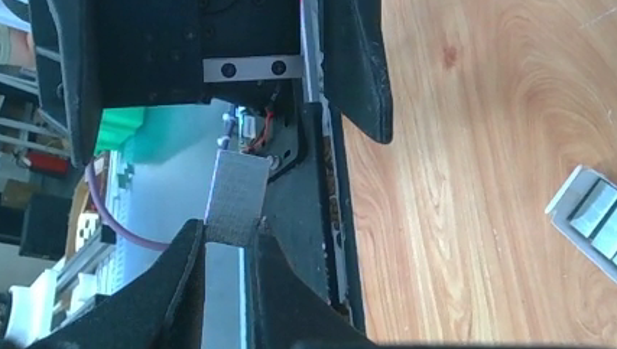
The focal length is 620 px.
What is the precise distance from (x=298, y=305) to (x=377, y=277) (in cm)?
34.7

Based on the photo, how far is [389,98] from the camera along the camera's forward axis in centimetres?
17.5

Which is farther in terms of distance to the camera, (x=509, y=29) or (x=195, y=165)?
(x=195, y=165)

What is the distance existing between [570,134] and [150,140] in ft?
2.293

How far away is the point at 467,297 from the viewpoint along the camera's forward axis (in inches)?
14.36

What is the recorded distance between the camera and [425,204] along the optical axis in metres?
0.409

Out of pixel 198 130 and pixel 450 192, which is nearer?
pixel 450 192

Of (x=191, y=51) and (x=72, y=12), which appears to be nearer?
(x=72, y=12)

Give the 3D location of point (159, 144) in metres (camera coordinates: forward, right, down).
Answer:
(0.885, -0.216, -0.043)

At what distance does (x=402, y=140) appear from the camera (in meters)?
0.443

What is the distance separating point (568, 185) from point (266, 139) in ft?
1.093

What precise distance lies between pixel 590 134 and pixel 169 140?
24.53 inches

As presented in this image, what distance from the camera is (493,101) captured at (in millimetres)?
382

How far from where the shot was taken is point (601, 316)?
11.76 inches

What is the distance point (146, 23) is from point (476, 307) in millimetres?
242

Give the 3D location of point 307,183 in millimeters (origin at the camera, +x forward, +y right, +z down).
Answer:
(533, -2, 7)

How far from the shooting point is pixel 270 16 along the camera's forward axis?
0.239m

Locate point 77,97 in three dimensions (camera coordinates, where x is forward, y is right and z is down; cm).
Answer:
(15.9, -6.1, -2.0)

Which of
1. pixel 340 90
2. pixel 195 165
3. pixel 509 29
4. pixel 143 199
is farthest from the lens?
pixel 143 199

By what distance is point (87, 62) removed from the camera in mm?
169

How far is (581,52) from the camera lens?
0.337 m

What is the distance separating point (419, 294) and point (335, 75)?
0.221m

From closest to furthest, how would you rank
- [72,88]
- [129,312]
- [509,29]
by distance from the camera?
[129,312] < [72,88] < [509,29]
